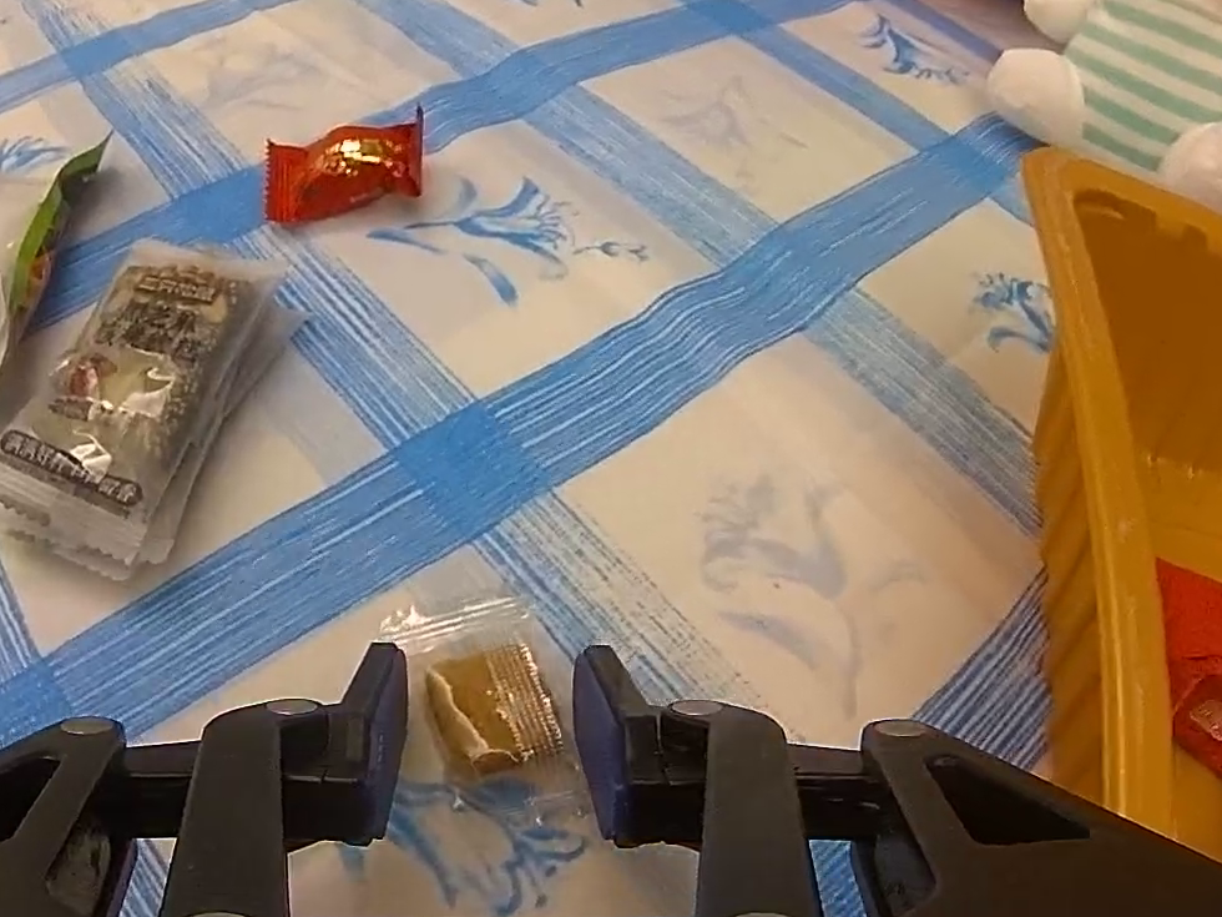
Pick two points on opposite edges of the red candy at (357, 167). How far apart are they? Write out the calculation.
Actual size ≈ 4.6 cm
Edge pixels: (264, 188), (422, 153)
Size in pixels = sqrt((422 - 264)^2 + (188 - 153)^2) = 162 px
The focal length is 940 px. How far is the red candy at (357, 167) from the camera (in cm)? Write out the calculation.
Depth = focal length * actual size / size in pixels = 940 * 4.6 / 162 = 26.7 cm
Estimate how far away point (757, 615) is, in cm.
18.7
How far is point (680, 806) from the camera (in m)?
0.09
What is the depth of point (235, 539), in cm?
19.2
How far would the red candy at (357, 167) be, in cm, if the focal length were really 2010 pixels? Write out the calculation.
Depth = focal length * actual size / size in pixels = 2010 * 4.6 / 162 = 57.1 cm
